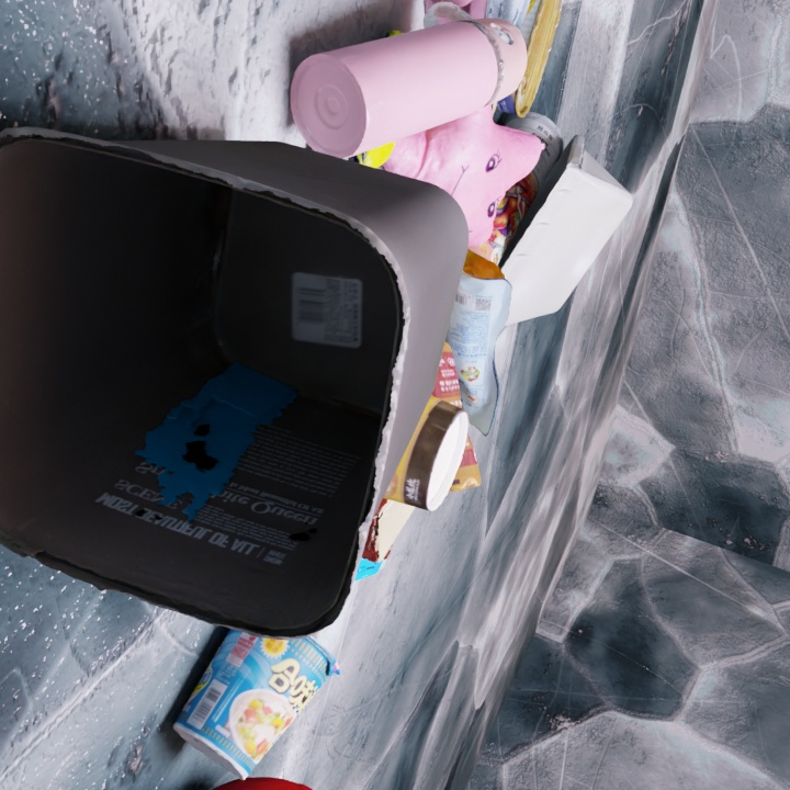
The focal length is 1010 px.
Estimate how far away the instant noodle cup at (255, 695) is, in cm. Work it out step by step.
Edges: (310, 637), (208, 756)
Physical span ≈ 12.4 cm
Span in pixels = √((310 − 208)² + (756 − 637)²) = 157 px
Distance from the camera = focal length × physical span / span in pixels = 1010 × 12.4 / 157 = 79.8 cm
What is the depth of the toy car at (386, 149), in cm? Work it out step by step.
Edges: (401, 32), (362, 165)
Physical span ≈ 10.4 cm
Span in pixels = √((401 − 362)² + (165 − 32)²) = 139 px
Distance from the camera = focal length × physical span / span in pixels = 1010 × 10.4 / 139 = 75.6 cm
